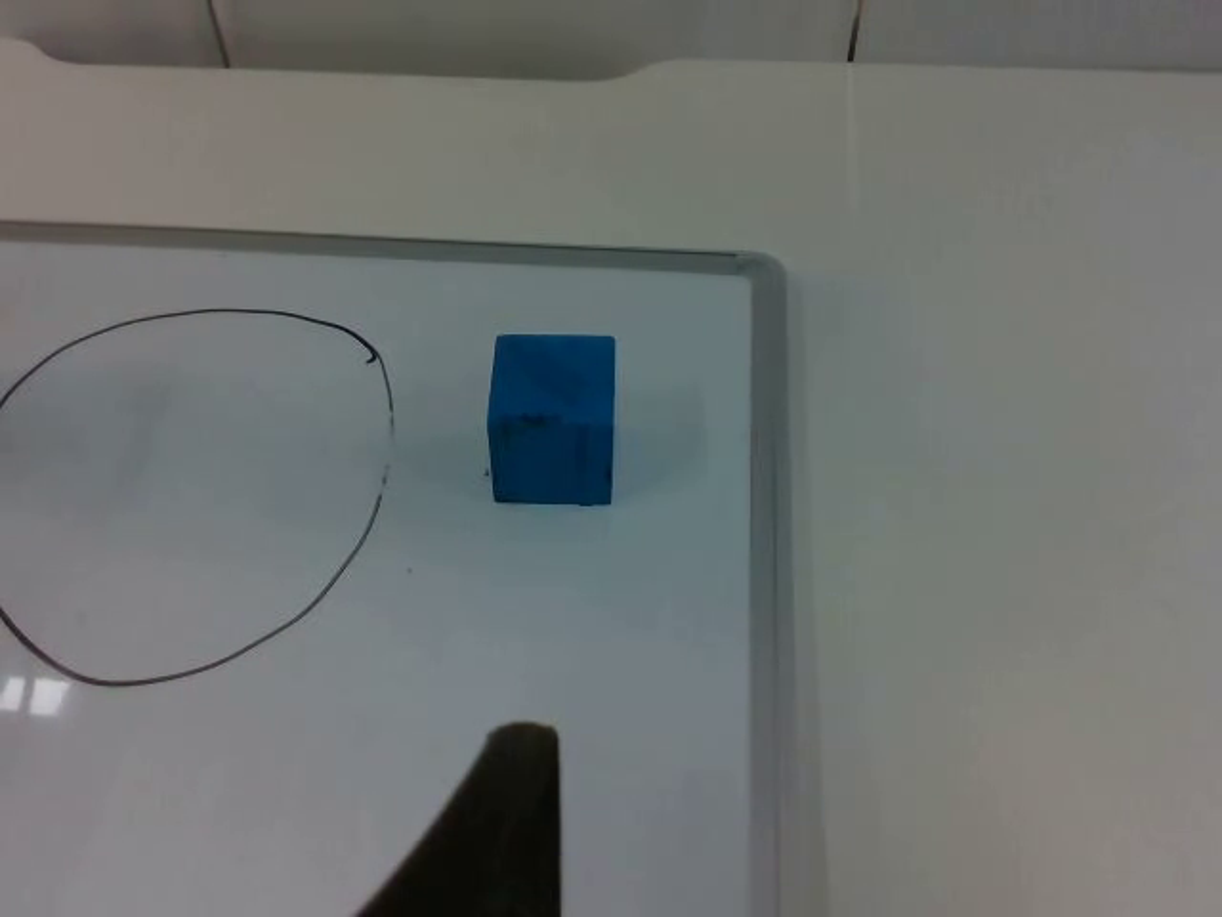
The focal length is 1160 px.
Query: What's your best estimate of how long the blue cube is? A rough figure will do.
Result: Maybe 68 millimeters.
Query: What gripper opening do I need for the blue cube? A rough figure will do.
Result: Best guess: 48 millimeters.
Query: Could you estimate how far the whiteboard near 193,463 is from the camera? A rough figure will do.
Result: 493 millimeters, roughly.
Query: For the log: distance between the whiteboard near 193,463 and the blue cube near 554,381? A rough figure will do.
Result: Estimated: 162 millimeters.
